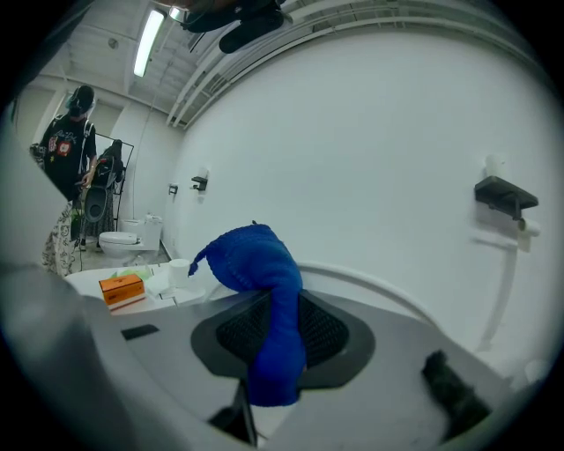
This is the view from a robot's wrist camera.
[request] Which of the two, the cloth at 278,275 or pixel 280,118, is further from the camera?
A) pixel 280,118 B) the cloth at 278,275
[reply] A)
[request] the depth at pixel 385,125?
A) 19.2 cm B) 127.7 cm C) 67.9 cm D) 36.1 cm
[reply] D)
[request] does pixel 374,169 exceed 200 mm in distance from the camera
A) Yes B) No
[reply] A)
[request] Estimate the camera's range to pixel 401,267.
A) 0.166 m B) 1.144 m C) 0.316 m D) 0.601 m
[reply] C)
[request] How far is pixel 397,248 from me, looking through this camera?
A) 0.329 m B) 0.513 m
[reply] A)
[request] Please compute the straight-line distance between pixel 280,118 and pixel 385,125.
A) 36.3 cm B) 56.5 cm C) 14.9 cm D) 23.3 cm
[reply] B)
